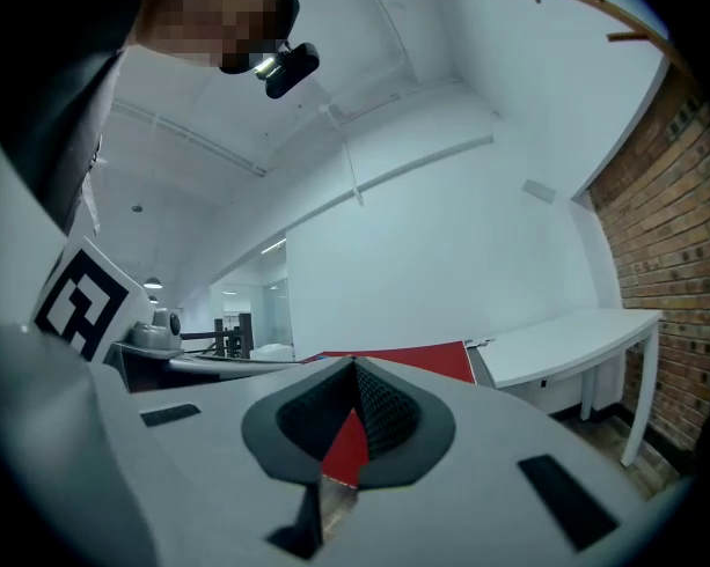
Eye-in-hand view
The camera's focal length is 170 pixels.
Of the pair point (x=431, y=236) and point (x=265, y=329), the one farther out is point (x=265, y=329).
From the viewpoint of this photo, point (x=467, y=166) is 102 cm away.
Between point (x=438, y=186) and point (x=263, y=166), the one closer to the camera is point (x=438, y=186).
